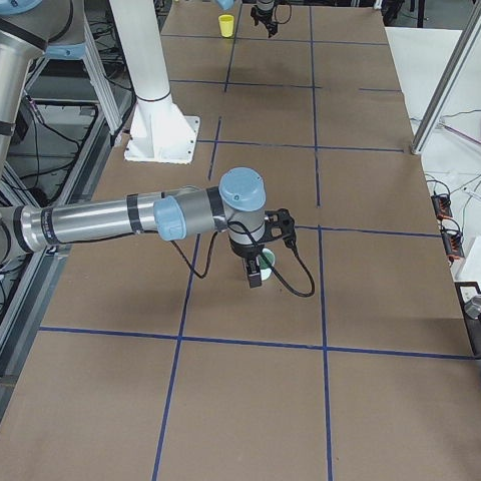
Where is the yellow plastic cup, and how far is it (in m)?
(225, 20), 1.900 m
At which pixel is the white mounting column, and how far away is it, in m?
(157, 130), 1.359 m
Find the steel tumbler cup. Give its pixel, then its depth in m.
(475, 306), 1.084 m
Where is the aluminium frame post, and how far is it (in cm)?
(456, 74), 115.2 cm
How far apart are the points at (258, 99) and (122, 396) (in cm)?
128.2
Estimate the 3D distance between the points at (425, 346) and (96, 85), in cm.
132.5
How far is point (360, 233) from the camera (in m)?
1.23
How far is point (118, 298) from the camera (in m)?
1.09
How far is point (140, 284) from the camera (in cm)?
111.8
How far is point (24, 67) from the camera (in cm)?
56.4
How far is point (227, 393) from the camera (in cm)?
93.9
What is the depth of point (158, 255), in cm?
117.9
